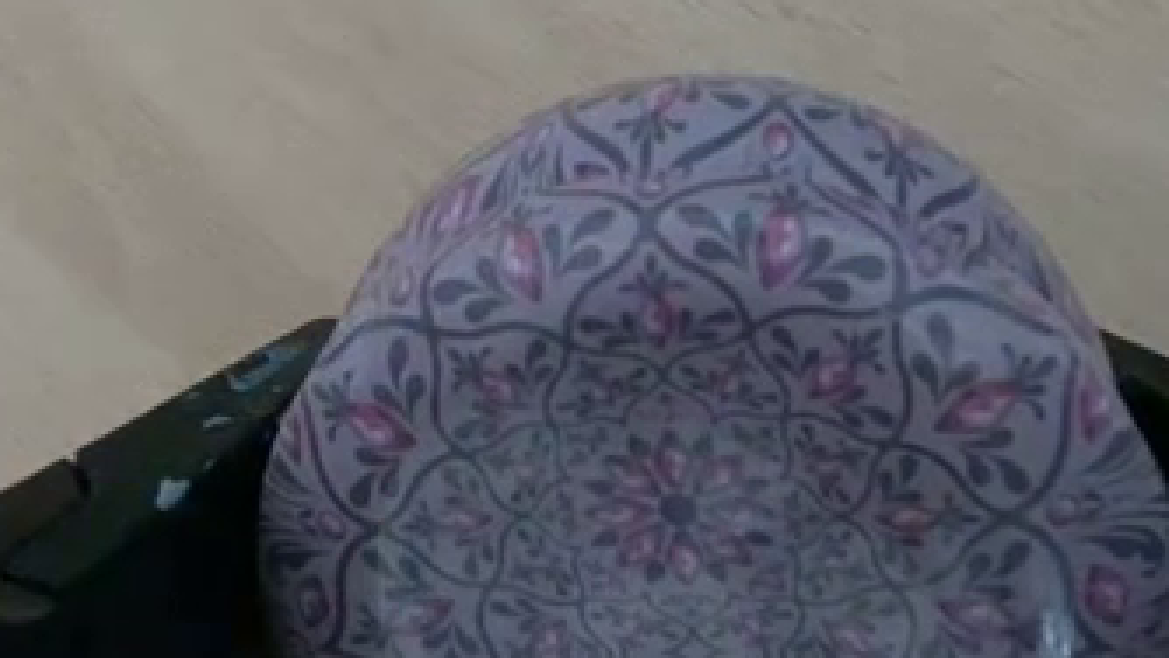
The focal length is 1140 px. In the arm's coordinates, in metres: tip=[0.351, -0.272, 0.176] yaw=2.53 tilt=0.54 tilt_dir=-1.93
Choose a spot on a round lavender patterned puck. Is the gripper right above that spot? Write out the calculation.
Round lavender patterned puck: at (726, 446)
Going straight down, the gripper lands at: (681, 360)
Error right in the image ≈ 0.005 m
Error up in the image ≈ -0.005 m
Image right, in the arm's axes = (cos(yaw), sin(yaw)) = (cos(2.53), sin(2.53)) = (-0.819, 0.574)
Image up, in the arm's axes = (-sin(yaw), cos(yaw)) = (-0.574, -0.819)
Move = error right · image right + error up · image up = 0.005 · (-0.819, 0.574) + (-0.005) · (-0.574, -0.819) = (-0.001, 0.007) m
New position = tip + move = (0.351, -0.272) + (-0.001, 0.007) = (0.350, -0.265) m
Length of the move = √((-0.001)² + 0.007²) = 0.007 m
Lined up (within 0.02 m)? 0.007 < 0.02, so yes
